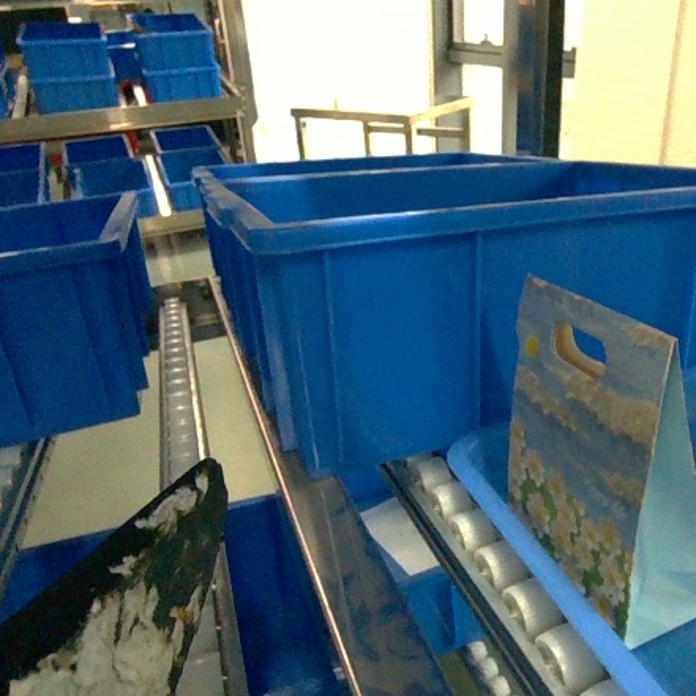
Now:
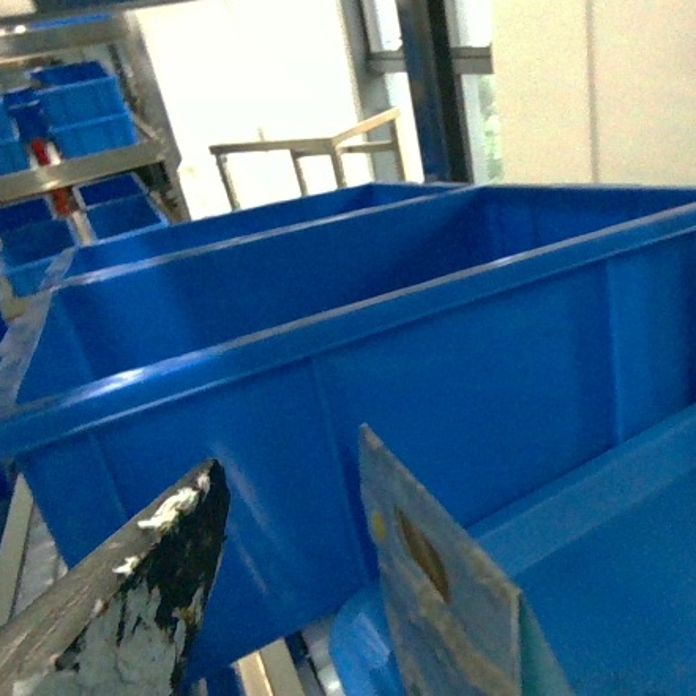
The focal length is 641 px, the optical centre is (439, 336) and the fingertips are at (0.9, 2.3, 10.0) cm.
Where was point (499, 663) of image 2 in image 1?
[647, 396]
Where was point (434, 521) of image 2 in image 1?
[599, 318]
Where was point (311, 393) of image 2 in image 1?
[470, 263]
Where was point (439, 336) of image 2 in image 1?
[567, 241]
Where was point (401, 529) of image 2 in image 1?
[555, 343]
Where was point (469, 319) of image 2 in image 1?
[591, 233]
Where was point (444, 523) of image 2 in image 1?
[610, 316]
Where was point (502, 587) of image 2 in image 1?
[662, 339]
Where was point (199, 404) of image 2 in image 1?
[395, 251]
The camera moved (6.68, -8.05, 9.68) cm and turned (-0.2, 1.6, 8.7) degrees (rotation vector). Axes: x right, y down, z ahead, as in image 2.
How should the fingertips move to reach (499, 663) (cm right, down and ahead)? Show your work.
In image 1: (647, 396)
Lens distortion: small
Without the rotation = (647, 396) rotated by (0.2, -1.6, -8.7) degrees = (634, 363)
Disparity in y = 363 - 663 = -300 px
Pixels from centre = 363 - 336 = 27 px
Depth = (focal length · move down - pixels from centre · move ahead) / disparity = (641 · (-8.05) - 27 · 9.68) / (-300) = (-5160.05 - 261.36) / (-300) = -5421.41 / (-300) = 18.1 cm
Right of the camera = (x - centre x) · depth / focal length = (499 - 439) · 18.1 / 641 = 1.7 cm
Down from the camera = (y - centre y) · depth / focal length = (663 - 336) · 18.1 / 641 = 9.2 cm
Offset = (right, down, depth) - fingertips = (1.7, 9.2, 18.1) - (0.9, 2.3, 10.0) = (0.8, 6.9, 8.1) cm
Would closing now pinch that exact spot? no
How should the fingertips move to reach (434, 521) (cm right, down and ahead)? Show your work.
In image 1: (599, 318)
Lens distortion: small
Without the rotation = (599, 318) rotated by (0.2, -1.6, -8.7) degrees = (576, 293)
Disparity in y = 293 - 521 = -228 px
Pixels from centre = 293 - 336 = -43 px
Depth = (focal length · move down - pixels from centre · move ahead) / disparity = (641 · (-8.05) - (-43) · 9.68) / (-228) = (-5160.05 - (-416.24)) / (-228) = -4743.81 / (-228) = 20.8 cm
Right of the camera = (x - centre x) · depth / focal length = (434 - 439) · 20.8 / 641 = -0.2 cm
Down from the camera = (y - centre y) · depth / focal length = (521 - 336) · 20.8 / 641 = 6.0 cm
Offset = (right, down, depth) - fingertips = (-0.2, 6.0, 20.8) - (0.9, 2.3, 10.0) = (-1.1, 3.7, 10.8) cm
Would closing now pinch that exact spot? no
